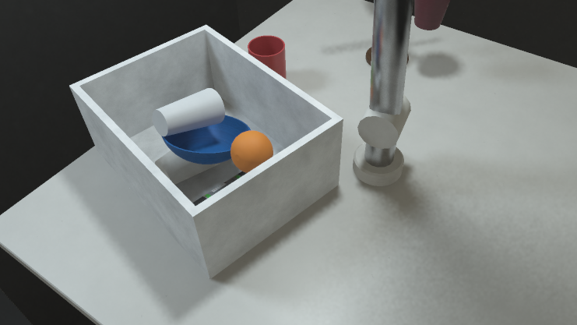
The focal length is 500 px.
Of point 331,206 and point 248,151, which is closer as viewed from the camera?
point 248,151

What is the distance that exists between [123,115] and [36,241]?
286 millimetres

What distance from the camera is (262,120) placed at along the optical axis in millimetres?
1032

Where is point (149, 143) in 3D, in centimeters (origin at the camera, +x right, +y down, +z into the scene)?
(-28.8, -4.1, 104.0)

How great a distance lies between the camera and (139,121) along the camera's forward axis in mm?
1045

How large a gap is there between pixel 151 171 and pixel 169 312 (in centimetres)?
22.3

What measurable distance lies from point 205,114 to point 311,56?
46.8 cm

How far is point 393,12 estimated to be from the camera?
2.304 ft

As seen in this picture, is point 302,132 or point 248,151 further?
point 302,132

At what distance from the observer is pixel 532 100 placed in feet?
3.627

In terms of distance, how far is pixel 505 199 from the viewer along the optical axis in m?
0.916

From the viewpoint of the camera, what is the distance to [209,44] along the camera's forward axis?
3.422 ft

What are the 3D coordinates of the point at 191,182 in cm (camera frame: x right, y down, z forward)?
(-18.6, 3.9, 96.2)

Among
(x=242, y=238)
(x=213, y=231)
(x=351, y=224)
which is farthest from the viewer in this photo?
(x=351, y=224)

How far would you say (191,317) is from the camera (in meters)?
0.778

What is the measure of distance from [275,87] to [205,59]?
0.230 meters

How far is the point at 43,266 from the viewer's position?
2.786ft
